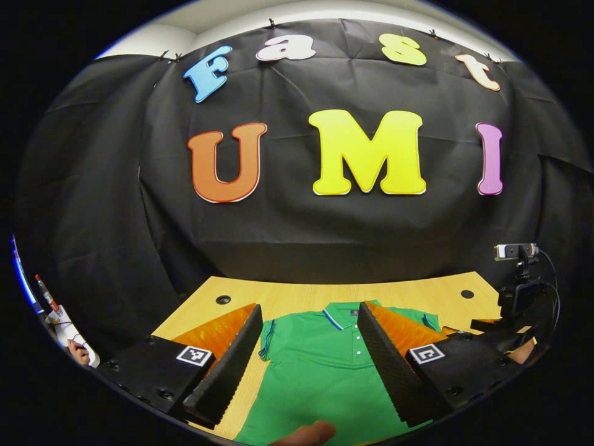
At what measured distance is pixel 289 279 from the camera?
66.1 centimetres

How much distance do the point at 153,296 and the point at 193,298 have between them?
0.254 meters

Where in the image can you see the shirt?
(321, 378)

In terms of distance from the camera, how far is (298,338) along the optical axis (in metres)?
0.401

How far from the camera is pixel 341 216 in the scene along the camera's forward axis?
56.8 cm

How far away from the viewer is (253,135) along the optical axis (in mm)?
582

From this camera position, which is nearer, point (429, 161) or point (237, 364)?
point (237, 364)

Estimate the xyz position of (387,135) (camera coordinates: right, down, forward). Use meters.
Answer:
(0.260, -0.298, 0.490)

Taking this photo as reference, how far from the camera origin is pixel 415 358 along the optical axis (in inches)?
2.18

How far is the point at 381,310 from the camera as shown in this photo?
120 millimetres

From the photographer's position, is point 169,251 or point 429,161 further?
point 169,251

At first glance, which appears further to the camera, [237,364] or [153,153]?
[153,153]

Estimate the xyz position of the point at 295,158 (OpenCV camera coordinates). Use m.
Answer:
(-0.007, -0.221, 0.574)

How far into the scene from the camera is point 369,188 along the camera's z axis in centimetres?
53.6

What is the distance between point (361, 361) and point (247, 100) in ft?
3.008

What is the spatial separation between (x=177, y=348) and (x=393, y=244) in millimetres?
616

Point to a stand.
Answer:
(516, 272)

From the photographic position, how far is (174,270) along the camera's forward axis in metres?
0.701

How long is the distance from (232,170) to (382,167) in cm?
46.7
